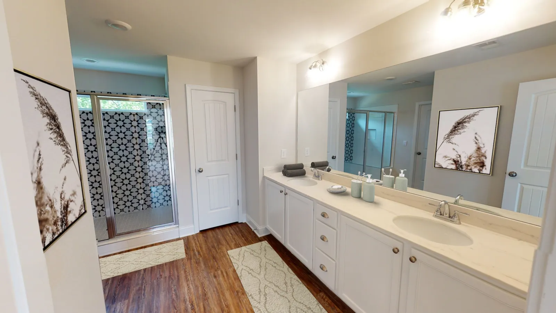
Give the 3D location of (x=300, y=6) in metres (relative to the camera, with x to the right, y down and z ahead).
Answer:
(0.17, -1.13, 1.54)

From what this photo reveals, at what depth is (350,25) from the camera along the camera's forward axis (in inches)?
71.5

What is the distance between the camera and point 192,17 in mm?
1666

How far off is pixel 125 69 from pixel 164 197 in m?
2.00

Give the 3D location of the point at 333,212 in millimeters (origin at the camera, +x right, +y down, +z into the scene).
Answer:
(446, 451, 1644)

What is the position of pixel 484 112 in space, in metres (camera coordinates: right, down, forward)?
(1.31, -0.28, 1.29)

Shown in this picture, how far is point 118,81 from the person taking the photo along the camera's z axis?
10.6ft

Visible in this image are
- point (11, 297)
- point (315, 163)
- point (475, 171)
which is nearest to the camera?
point (11, 297)

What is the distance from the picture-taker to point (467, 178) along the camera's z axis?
54.7 inches

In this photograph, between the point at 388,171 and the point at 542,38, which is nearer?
the point at 542,38

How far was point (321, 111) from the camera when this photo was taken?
2561 mm

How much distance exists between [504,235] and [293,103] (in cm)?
235

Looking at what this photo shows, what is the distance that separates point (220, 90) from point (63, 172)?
2.18 m

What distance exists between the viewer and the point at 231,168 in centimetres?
307

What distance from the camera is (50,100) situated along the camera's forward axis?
34.6 inches

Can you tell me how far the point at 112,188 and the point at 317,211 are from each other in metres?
2.96

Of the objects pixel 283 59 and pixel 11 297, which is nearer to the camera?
pixel 11 297

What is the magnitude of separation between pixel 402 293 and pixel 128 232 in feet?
9.82

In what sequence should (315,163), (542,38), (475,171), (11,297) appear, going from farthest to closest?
1. (315,163)
2. (475,171)
3. (542,38)
4. (11,297)

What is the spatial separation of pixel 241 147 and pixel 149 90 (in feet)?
6.36

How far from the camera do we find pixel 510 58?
118cm

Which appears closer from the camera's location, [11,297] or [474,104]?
[11,297]

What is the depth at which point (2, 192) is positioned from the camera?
320 mm
